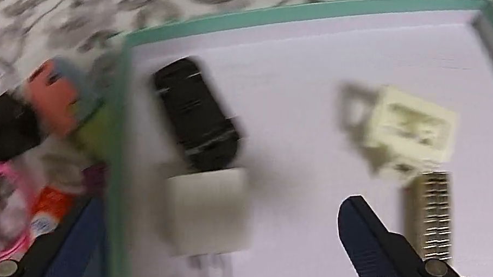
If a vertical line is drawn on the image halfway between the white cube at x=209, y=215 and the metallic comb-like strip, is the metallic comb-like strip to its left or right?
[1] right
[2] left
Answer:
1
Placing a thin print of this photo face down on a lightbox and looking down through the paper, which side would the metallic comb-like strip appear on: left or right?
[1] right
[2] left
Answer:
2
